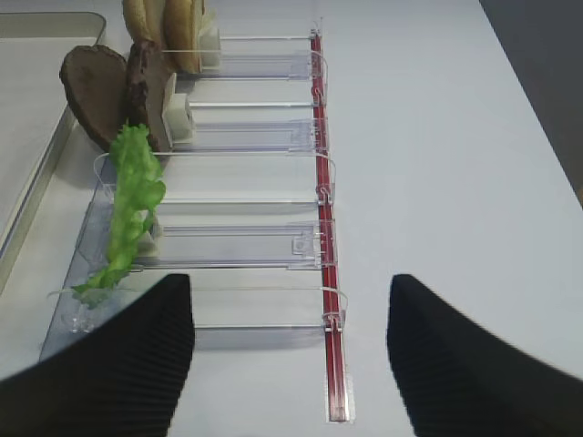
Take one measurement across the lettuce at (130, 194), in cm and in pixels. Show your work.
Physical size ≈ 9.2 cm
Edges: (106, 288), (148, 130)
Apparent size = √((148 − 106)² + (288 − 130)²) = 163 px
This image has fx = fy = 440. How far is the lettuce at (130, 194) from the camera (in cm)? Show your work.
Depth = focal length × physical size ÷ apparent size = 440 × 9.2 ÷ 163 = 24.8 cm
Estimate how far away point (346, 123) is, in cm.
41.5
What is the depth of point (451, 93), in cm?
44.0
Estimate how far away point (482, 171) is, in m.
0.38
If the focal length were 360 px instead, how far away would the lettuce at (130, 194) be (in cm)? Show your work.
Depth = focal length × physical size ÷ apparent size = 360 × 9.2 ÷ 163 = 20.3 cm
